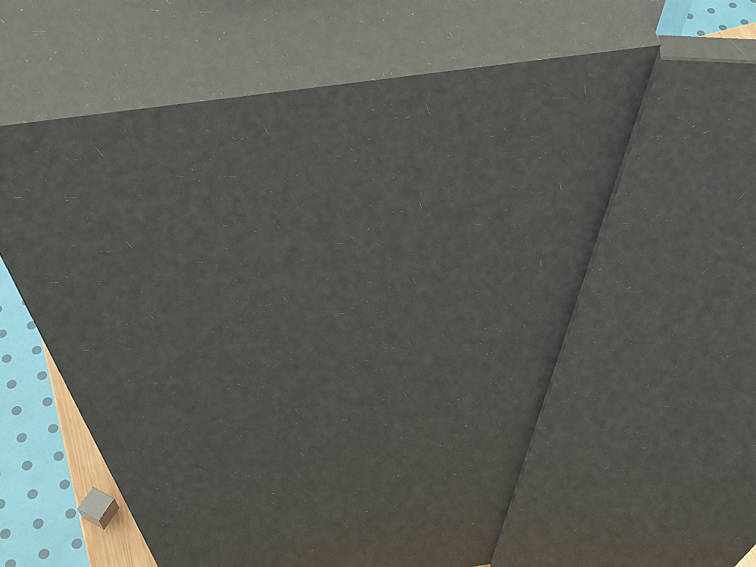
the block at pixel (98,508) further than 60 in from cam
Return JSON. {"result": false}
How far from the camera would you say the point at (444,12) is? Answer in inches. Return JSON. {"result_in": 18.7}
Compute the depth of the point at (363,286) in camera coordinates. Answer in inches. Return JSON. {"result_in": 23.2}
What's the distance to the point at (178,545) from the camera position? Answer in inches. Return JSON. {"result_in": 34.5}
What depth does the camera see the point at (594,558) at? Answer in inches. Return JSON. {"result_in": 40.1}
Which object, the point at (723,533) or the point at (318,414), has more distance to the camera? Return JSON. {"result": "point at (723,533)"}
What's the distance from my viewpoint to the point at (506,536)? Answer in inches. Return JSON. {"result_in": 38.6}
